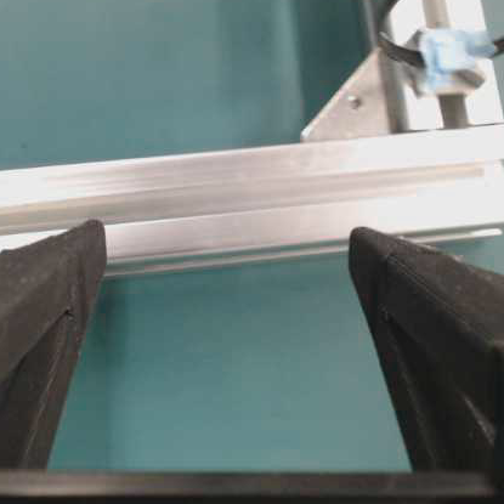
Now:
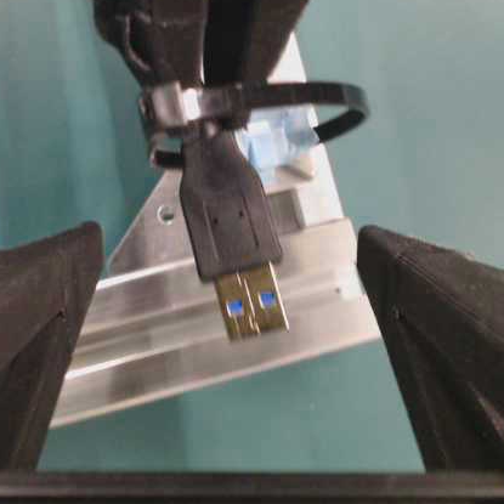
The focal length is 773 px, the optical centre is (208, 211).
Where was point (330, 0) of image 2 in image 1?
out of view
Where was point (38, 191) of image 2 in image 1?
[234, 89]
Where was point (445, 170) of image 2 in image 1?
out of view
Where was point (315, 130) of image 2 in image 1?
[494, 44]
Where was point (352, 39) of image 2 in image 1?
[502, 9]
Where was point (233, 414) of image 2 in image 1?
hidden
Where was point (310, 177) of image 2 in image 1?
[478, 86]
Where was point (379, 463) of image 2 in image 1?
hidden
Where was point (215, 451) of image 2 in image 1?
[361, 319]
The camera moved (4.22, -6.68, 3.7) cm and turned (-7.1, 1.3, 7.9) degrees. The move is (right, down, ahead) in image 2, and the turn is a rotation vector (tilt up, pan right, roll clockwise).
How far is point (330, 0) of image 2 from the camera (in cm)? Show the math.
In image 1: out of view, so can't triangulate
Depth ≈ 22.4 cm
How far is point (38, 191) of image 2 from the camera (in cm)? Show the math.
In image 1: (234, 89)
Lens distortion: small
Without the rotation = (234, 89) rotated by (7.1, -1.3, -7.9) degrees = (193, -13)
Disparity in y = -13 − 191 = -204 px
Pixels from centre = -13 − 211 = -224 px
Depth = (focal length × move down − pixels from centre × move ahead) / disparity = (773 × (-6.68) − (-224) × 3.7) / (-204) = (-5163.64 − (-828.8)) / (-204) = -4334.84 / (-204) = 21.2 cm
